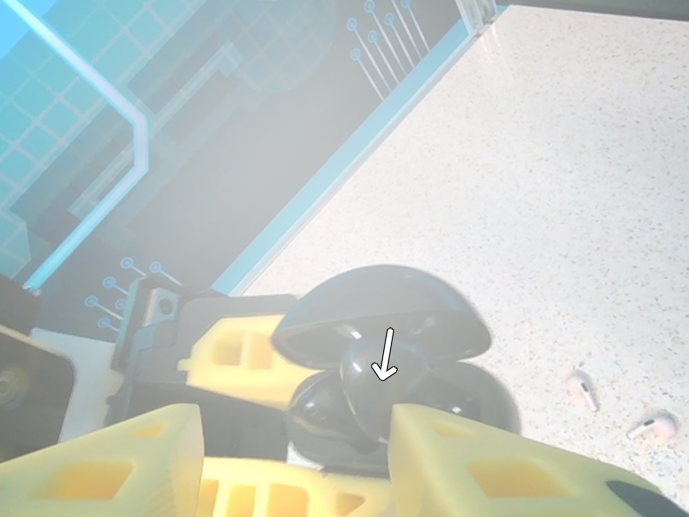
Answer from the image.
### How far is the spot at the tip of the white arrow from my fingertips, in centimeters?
1.9 centimeters.

